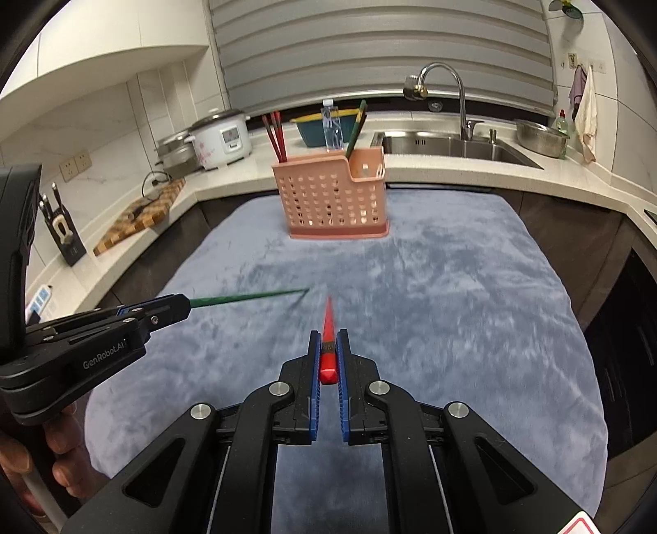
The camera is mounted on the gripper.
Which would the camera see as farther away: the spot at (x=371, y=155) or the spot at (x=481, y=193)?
the spot at (x=481, y=193)
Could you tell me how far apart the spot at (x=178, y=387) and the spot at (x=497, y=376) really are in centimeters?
about 35.8 centimeters
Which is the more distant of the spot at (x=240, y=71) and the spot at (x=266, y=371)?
the spot at (x=240, y=71)
